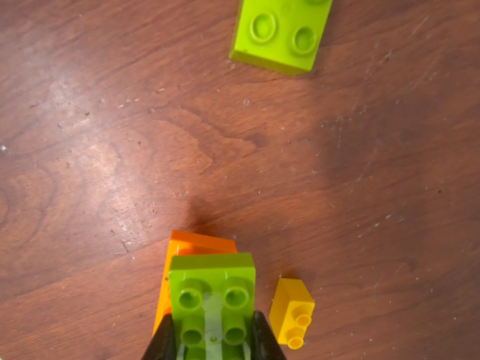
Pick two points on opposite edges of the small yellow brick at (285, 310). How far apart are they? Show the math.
Actual span ≈ 2.6 cm
Endpoints: (271, 307), (311, 318)
Apparent span = √((311 − 271)² + (318 − 307)²) = 41 px
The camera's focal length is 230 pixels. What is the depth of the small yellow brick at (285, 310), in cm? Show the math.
Depth = focal length × actual span ÷ apparent span = 230 × 2.6 ÷ 41 = 14.6 cm
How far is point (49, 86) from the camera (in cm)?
10.4
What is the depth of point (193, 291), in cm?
7.8
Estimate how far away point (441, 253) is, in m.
0.151
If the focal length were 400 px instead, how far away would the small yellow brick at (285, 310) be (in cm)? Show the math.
Depth = focal length × actual span ÷ apparent span = 400 × 2.6 ÷ 41 = 25.4 cm
